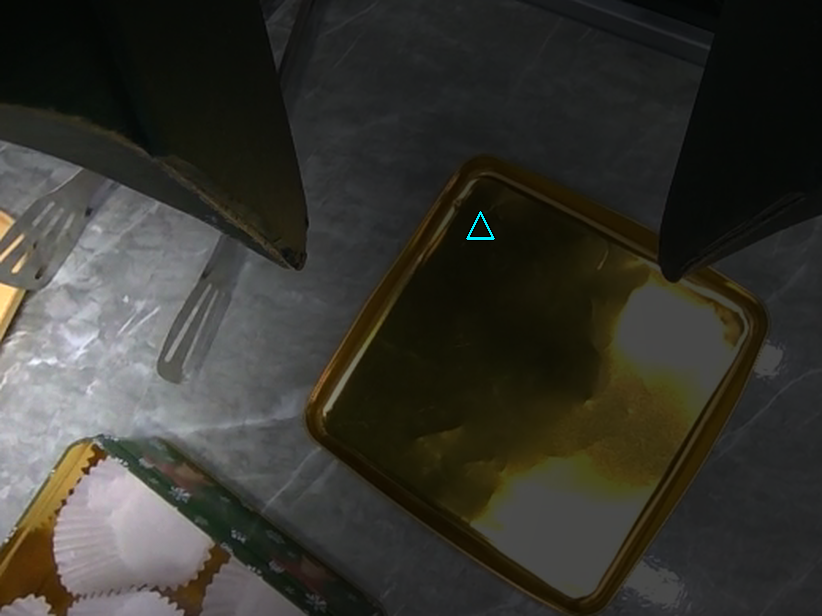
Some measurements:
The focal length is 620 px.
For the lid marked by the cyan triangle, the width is 0.183 metres.
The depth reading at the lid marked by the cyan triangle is 0.330 metres.
